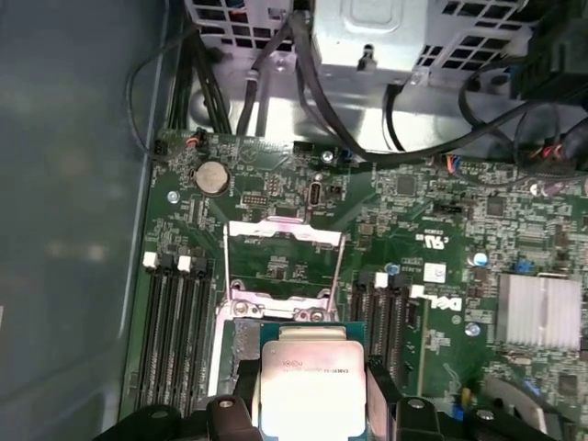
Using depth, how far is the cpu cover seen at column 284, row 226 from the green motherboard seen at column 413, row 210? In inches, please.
3.3 inches
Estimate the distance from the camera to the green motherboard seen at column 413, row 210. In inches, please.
9.1 inches
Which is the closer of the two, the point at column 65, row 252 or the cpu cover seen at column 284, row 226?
The point at column 65, row 252
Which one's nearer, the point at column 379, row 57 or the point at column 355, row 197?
The point at column 379, row 57
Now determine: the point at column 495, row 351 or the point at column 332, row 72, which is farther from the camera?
The point at column 495, row 351
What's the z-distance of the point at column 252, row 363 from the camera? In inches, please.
5.7 inches
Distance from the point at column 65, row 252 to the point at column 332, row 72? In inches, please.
5.5 inches
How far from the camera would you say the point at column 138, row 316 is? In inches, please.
8.8 inches
